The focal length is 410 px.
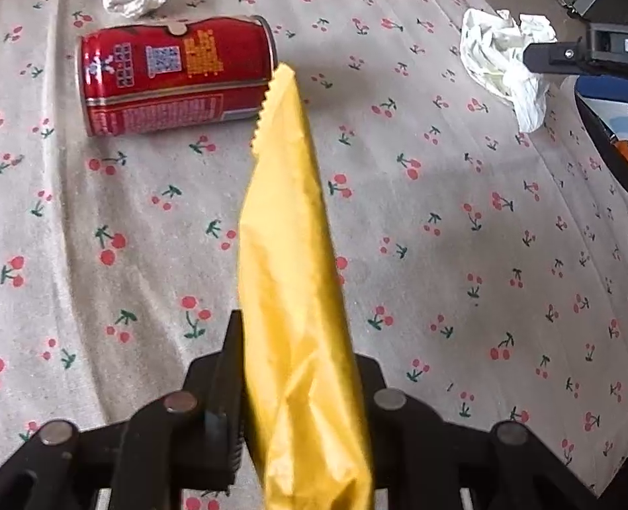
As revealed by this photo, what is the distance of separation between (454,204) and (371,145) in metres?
0.06

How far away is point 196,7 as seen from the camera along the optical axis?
0.710ft

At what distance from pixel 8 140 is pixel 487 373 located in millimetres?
264

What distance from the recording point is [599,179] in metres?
0.29

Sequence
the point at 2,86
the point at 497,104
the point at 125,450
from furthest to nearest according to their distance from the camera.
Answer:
the point at 497,104
the point at 2,86
the point at 125,450

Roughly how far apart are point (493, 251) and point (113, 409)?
0.20 metres

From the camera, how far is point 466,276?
0.668 ft

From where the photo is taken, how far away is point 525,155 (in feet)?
0.83

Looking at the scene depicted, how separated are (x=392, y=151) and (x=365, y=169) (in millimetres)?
23

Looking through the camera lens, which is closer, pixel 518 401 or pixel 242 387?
pixel 242 387

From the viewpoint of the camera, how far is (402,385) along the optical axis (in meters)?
0.17

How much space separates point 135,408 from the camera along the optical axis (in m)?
0.14

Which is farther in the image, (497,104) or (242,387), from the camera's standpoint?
(497,104)

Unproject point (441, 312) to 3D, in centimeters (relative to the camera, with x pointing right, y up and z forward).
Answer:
(6.3, -2.9, 19.2)

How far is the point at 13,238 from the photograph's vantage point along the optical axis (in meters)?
0.14

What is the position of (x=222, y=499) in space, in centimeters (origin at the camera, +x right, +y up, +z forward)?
(-3.3, -9.6, 13.5)

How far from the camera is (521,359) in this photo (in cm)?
19.6

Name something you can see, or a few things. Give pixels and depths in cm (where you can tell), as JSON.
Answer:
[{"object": "red can", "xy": [174, 73], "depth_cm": 14.5}, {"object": "yellow snack wrapper", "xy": [292, 283]}]
